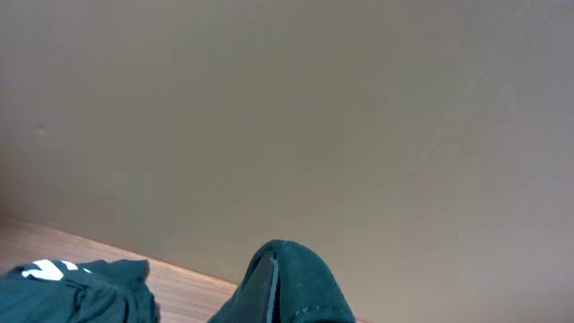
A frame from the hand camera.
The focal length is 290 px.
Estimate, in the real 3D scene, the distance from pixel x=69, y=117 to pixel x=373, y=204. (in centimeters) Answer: About 55.4 cm.
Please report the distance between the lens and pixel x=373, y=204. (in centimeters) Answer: About 49.7 cm.
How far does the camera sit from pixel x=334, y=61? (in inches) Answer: About 15.4 in.
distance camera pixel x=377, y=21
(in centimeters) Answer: About 36.1 cm.
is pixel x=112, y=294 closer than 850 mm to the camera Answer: Yes.
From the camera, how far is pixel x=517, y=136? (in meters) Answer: About 0.399 m.
